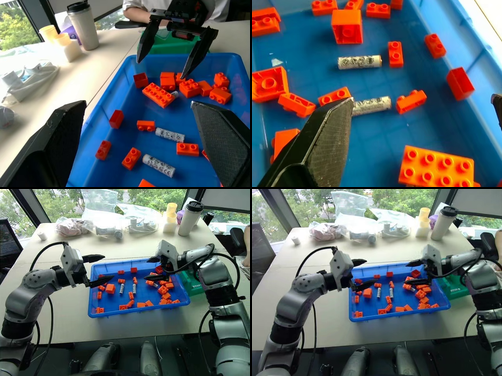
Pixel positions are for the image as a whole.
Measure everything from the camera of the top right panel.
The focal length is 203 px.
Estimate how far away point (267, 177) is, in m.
0.053
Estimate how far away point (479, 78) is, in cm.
19.6
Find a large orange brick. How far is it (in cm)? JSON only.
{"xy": [437, 168], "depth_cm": 16.3}
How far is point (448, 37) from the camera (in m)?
0.225
